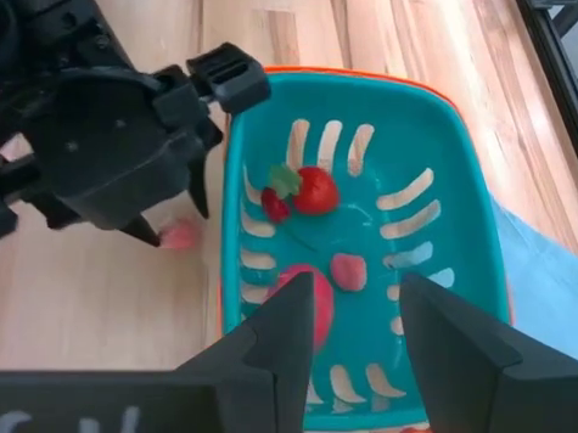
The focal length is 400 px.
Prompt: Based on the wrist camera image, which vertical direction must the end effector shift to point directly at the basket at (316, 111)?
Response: up

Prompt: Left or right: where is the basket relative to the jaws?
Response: left

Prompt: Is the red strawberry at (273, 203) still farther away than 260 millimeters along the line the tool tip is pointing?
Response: nope

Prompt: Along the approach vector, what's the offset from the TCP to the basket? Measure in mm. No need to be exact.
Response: 191 millimeters

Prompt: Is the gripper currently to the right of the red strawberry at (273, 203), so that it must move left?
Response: yep

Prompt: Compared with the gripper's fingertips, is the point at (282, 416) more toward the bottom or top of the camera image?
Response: bottom

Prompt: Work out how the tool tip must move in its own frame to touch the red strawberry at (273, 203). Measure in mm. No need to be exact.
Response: left 51 millimeters / down 42 millimeters / forward 192 millimeters

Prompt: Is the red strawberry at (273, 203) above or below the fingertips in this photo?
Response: above

